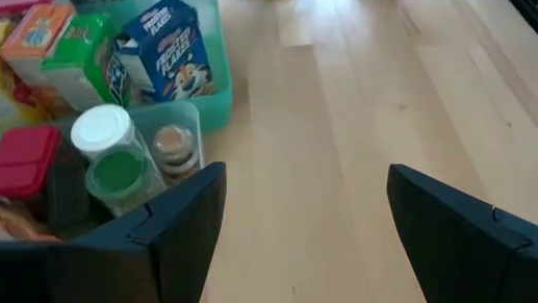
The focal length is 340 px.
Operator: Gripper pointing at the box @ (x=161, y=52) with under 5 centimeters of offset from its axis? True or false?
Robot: False
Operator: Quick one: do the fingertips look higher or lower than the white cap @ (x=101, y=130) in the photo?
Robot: Lower
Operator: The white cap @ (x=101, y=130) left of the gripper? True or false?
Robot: True
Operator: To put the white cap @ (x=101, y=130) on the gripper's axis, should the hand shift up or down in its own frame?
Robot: Down
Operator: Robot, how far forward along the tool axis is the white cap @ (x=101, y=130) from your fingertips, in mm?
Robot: 143 millimeters
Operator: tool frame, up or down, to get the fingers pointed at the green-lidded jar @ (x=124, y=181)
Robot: Down
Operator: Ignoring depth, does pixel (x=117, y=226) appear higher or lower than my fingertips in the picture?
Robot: Lower
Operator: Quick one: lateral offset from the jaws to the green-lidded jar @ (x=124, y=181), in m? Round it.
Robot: 0.12 meters left
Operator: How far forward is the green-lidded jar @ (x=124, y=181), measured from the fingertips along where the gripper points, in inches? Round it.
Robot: 4 inches
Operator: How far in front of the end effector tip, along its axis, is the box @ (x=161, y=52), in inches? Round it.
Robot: 9 inches
